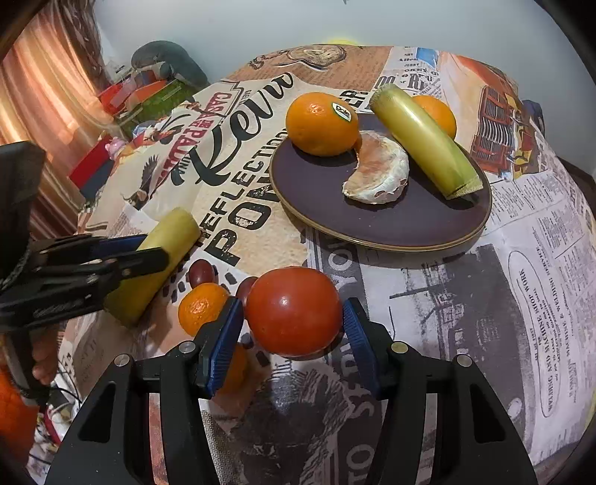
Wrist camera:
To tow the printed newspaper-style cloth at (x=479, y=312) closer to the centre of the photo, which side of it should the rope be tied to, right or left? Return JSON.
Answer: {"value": "left"}
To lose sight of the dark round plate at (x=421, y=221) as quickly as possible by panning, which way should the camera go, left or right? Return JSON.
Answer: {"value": "left"}
